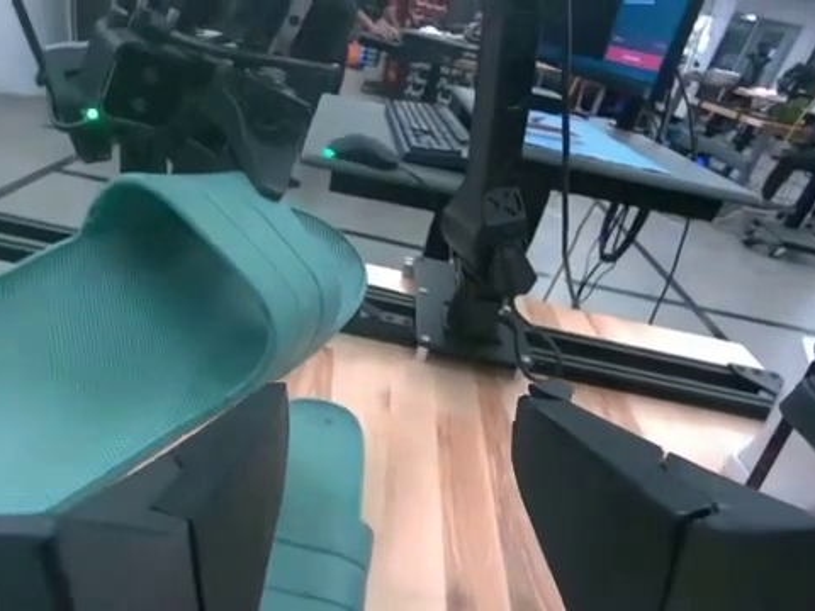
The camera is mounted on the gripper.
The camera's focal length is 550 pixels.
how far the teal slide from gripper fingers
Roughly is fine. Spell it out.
one hundred forty-six millimetres

